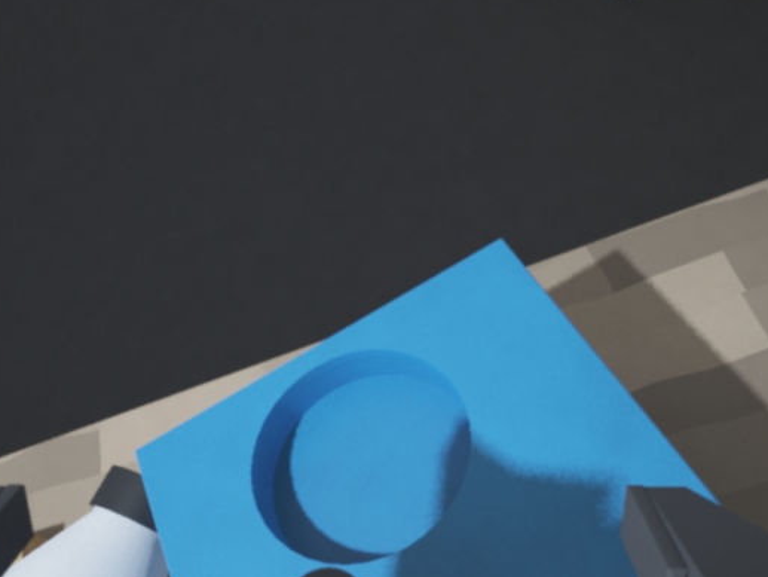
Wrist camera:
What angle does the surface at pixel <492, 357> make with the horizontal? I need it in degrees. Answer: Around 0°
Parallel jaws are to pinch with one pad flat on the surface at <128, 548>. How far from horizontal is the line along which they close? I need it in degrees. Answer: Around 38°
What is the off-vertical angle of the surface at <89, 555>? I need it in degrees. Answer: Around 58°
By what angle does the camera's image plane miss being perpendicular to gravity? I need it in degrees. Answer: Around 40°
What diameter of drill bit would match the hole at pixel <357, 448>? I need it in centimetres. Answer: Around 5.5 cm
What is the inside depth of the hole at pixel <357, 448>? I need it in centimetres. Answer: Around 1.3 cm
